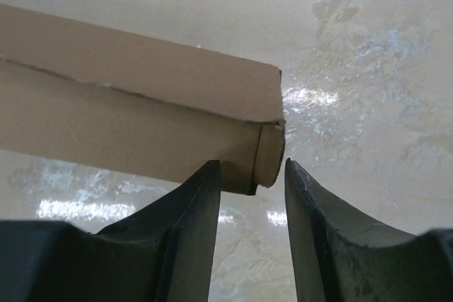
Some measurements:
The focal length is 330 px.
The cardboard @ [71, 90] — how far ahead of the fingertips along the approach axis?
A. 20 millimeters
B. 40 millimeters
A

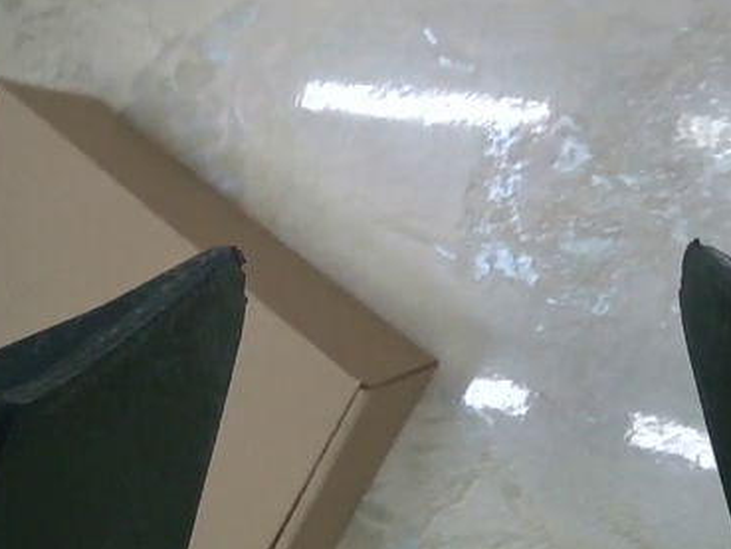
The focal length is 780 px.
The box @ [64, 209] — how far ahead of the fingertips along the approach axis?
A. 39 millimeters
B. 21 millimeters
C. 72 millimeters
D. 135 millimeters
D

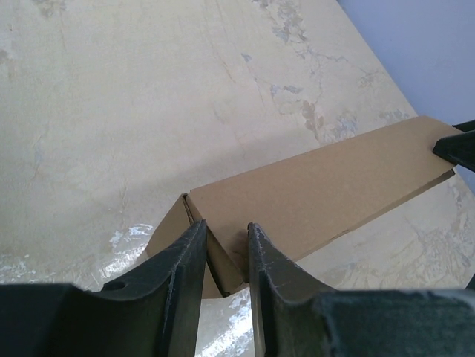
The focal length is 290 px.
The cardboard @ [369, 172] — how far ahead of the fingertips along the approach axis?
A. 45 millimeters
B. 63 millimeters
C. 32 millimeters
B

